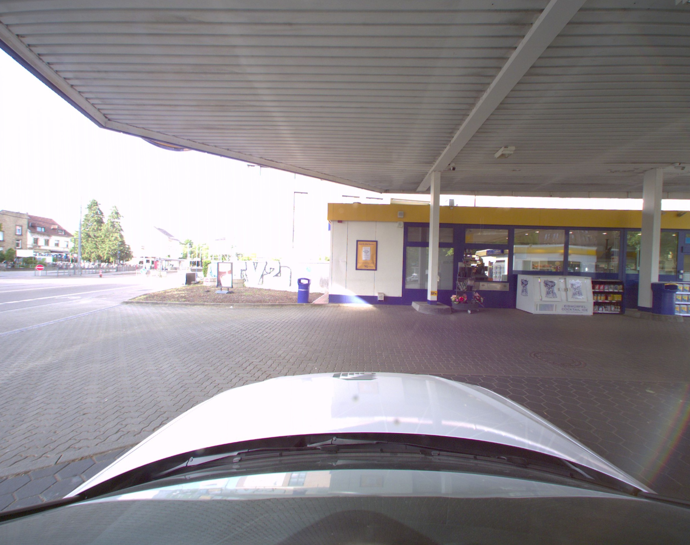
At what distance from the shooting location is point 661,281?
7.63 m

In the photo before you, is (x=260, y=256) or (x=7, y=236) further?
(x=7, y=236)

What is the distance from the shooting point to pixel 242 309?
9106 millimetres

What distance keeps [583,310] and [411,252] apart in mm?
5593

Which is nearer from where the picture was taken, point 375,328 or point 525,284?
point 375,328

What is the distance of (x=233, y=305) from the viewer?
974cm

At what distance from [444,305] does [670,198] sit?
10.7m

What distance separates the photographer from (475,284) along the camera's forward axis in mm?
9145

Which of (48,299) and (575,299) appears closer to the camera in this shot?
(575,299)

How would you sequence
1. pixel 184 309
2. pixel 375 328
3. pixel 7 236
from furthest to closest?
pixel 7 236, pixel 184 309, pixel 375 328

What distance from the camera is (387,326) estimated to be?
6.51m

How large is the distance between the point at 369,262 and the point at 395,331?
3631 mm

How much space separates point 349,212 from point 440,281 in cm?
405

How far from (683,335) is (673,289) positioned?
263 cm

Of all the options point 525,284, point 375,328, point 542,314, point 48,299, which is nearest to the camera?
point 375,328

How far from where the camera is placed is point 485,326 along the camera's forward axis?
6465 millimetres

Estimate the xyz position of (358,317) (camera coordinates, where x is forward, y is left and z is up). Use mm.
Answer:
(7411, -385, -1243)

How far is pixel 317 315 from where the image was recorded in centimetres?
772

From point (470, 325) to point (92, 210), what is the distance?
290ft

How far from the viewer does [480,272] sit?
10.7 metres

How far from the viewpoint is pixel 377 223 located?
9299 mm

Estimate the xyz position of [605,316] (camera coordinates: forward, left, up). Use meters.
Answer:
(7.88, -8.00, -1.32)

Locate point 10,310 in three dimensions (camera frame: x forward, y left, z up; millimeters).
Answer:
(10028, 12369, -1382)
